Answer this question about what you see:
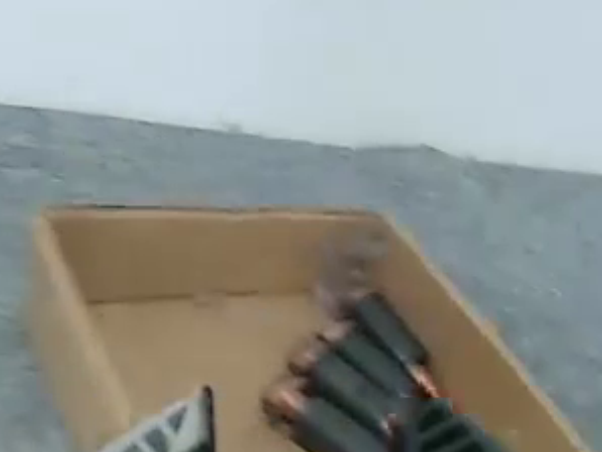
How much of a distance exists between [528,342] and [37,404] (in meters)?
0.241

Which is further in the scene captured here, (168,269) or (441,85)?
(441,85)

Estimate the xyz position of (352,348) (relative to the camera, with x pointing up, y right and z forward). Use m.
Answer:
(-0.048, 0.020, 0.355)

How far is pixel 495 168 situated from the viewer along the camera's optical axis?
57.5cm

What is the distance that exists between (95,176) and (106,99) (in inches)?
2.42

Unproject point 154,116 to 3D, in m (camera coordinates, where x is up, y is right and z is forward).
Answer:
(0.058, -0.077, 0.489)

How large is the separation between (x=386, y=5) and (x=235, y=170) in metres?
0.120

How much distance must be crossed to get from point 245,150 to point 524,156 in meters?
0.196

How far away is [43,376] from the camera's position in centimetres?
31.5

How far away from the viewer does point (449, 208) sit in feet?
1.705

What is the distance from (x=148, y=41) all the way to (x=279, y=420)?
219 millimetres

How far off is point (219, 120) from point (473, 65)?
0.153 m

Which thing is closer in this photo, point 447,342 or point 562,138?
point 447,342

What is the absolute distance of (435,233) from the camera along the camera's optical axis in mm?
494

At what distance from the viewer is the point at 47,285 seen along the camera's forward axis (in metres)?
0.307

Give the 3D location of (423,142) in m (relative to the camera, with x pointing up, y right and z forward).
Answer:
(0.051, 0.075, 0.560)

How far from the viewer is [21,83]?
0.456m

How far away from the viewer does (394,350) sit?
35.9 cm

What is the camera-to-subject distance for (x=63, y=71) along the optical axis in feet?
1.506

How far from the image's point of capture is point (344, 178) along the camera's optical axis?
0.511 meters

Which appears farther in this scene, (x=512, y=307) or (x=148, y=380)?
(x=512, y=307)
